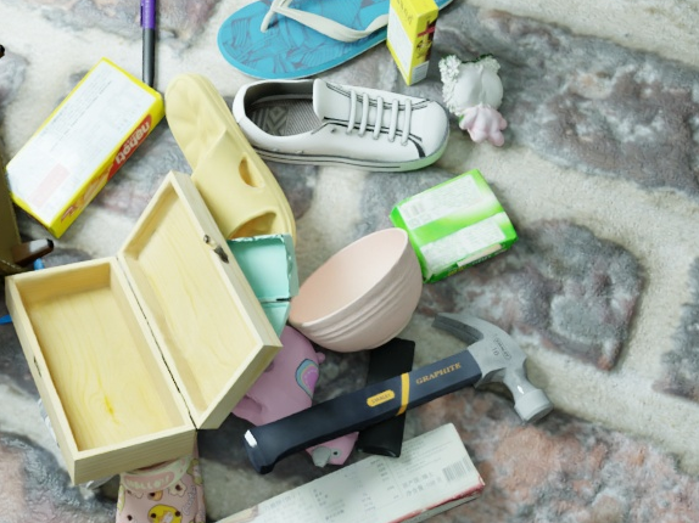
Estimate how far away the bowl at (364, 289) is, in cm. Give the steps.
Opposite edges: (289, 323), (407, 234)
True size ≈ 15.2 cm
Size in the image = sqrt((407 - 289)^2 + (323 - 234)^2) = 148 px
Focal length ≈ 1120 px
Depth = focal length * true size / size in the image = 1120 * 15.2 / 148 = 115.0 cm
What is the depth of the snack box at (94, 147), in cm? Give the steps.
Opposite edges: (139, 79), (25, 211)
True size ≈ 20.0 cm
Size in the image = sqrt((139 - 25)^2 + (211 - 79)^2) = 174 px
Depth = focal length * true size / size in the image = 1120 * 20.0 / 174 = 128.7 cm
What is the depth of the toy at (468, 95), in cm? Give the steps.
Opposite edges: (486, 56), (497, 147)
True size ≈ 10.2 cm
Size in the image = sqrt((497 - 486)^2 + (147 - 56)^2) = 92 px
Depth = focal length * true size / size in the image = 1120 * 10.2 / 92 = 124.2 cm
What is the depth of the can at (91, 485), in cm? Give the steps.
Opposite edges: (38, 403), (108, 482)
True size ≈ 11.1 cm
Size in the image = sqrt((108 - 38)^2 + (482 - 403)^2) = 106 px
Depth = focal length * true size / size in the image = 1120 * 11.1 / 106 = 117.3 cm
